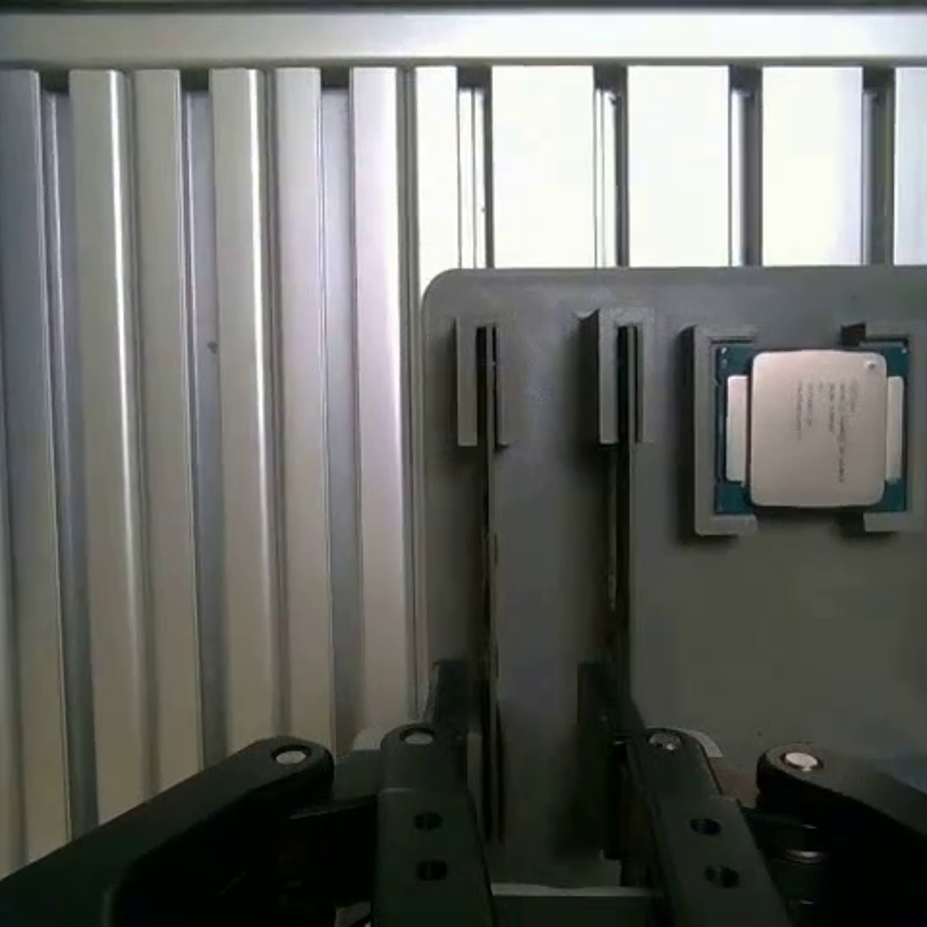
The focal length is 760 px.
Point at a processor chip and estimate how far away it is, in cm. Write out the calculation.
Location: (815, 400)
Edges: (817, 350), (817, 506)
Size in the image = 506 - 350 = 156 px
Actual size ≈ 4.2 cm
Distance from the camera = focal length × actual size / size in the image = 760 × 4.2 / 156 = 20.5 cm
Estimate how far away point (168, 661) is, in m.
0.225
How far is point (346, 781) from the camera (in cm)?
10.4
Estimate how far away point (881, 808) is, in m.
0.089
